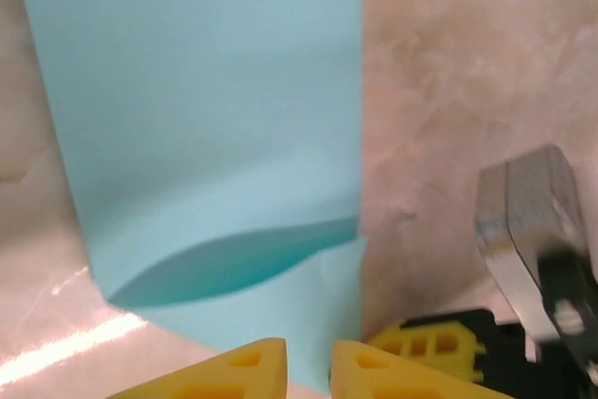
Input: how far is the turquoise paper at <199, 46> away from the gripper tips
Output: approx 9.0 cm
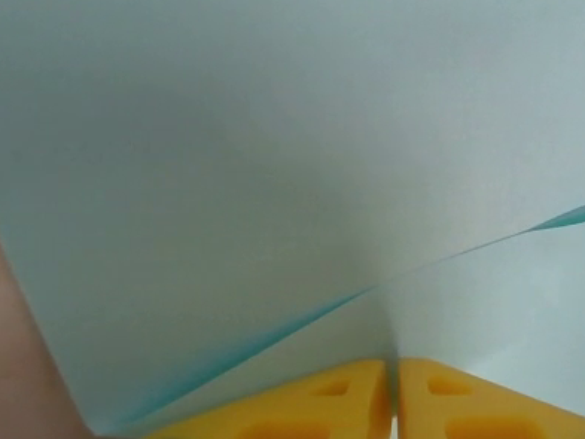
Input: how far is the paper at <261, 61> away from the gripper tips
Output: approx 5.5 cm
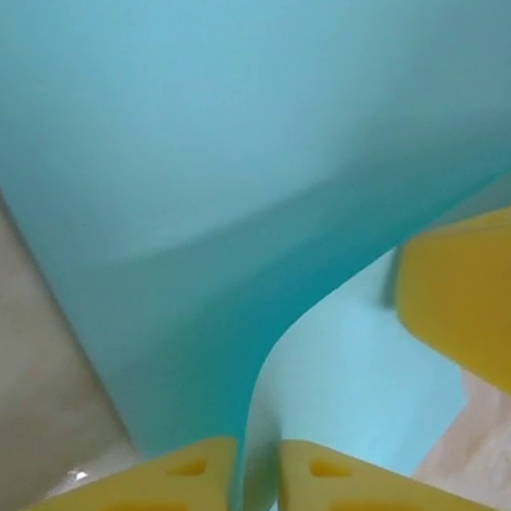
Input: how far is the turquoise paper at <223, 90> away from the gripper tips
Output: approx 6.6 cm
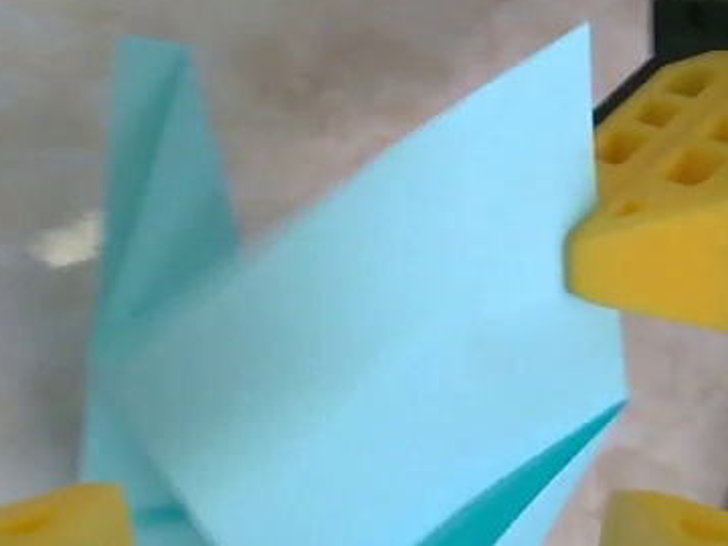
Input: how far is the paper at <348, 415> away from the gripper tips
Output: approx 3.7 cm
